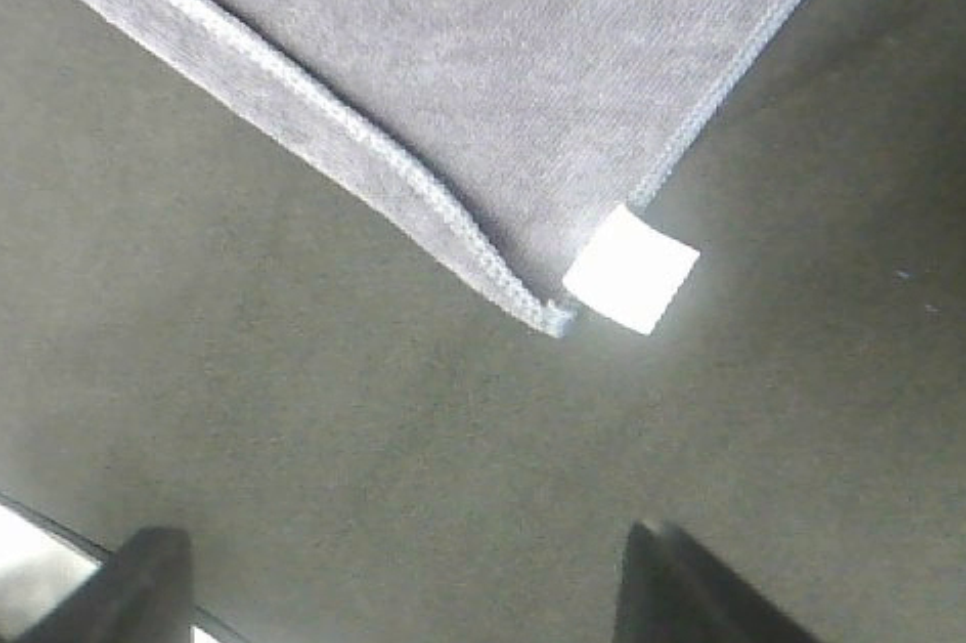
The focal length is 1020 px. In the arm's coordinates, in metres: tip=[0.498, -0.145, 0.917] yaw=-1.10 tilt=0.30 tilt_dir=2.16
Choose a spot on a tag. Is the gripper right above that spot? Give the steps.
Tag: at (631, 271)
Spot straight below the gripper: (573, 218)
Gap right in the picture ≈ 0.016 m
Gap up in the picture ≈ -0.012 m
Picture right, in the arm's axes = (cos(yaw), sin(yaw)) = (cos(-1.10), sin(-1.10)) = (0.454, -0.891)
Picture up, in the arm's axes = (-sin(yaw), cos(yaw)) = (0.891, 0.454)
Move = gap right * picture right + gap up * picture up = 0.016 * (0.454, -0.891) + (-0.012) * (0.891, 0.454) = (-0.003, -0.020) m
New position = tip + move = (0.498, -0.145) + (-0.003, -0.020) = (0.495, -0.165) m
Distance to move = sqrt((-0.003)^2 + (-0.020)^2) = 0.02022 m
Lined up (within 0.02 m)? 0.02022 >= 0.02, so no
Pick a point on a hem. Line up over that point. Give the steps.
Hem: at (385, 162)
Spot straight below the gripper: (573, 218)
Gap right in the picture ≈ -0.051 m
Gap up in the picture ≈ 0.012 m
Picture right, in the arm's axes = (cos(yaw), sin(yaw)) = (cos(-1.10), sin(-1.10)) = (0.454, -0.891)
Picture up, in the arm's axes = (-sin(yaw), cos(yaw)) = (0.891, 0.454)
Move = gap right * picture right + gap up * picture up = -0.051 * (0.454, -0.891) + 0.012 * (0.891, 0.454) = (-0.012, 0.051) m
New position = tip + move = (0.498, -0.145) + (-0.012, 0.051) = (0.486, -0.094) m
Distance to move = sqrt((-0.012)^2 + 0.051^2) = 0.052 m
Lined up to begin with (within 0.02 m)? 0.052 >= 0.02, so no
